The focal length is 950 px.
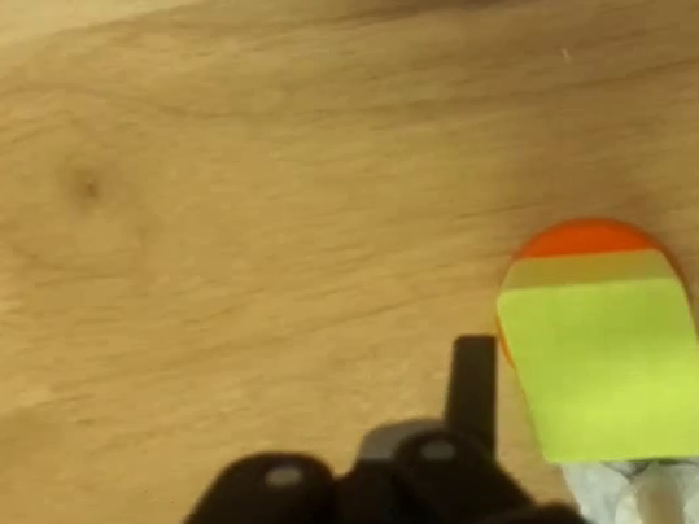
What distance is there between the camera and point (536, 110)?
190 millimetres

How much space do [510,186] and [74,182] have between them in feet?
0.305

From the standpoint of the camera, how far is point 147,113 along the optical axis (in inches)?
8.24

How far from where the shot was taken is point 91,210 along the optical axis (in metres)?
0.216

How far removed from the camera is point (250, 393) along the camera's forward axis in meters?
0.214

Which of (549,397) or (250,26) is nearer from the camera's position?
(549,397)

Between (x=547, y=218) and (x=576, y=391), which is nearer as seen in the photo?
(x=576, y=391)

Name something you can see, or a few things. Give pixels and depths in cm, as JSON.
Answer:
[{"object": "yellow block", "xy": [617, 365], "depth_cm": 13.9}]

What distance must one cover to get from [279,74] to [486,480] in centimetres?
11.3

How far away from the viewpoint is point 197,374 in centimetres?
21.6

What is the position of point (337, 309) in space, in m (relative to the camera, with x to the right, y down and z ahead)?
(-0.002, 0.010, 0.206)

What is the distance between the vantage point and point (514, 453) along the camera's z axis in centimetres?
20.2

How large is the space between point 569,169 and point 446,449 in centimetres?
8.8

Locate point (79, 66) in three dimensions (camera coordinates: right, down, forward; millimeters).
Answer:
(-55, -41, 211)

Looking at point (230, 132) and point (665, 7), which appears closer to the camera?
point (665, 7)

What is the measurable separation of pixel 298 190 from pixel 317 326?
0.096 feet

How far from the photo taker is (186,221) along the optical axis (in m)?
0.211

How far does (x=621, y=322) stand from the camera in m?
0.138
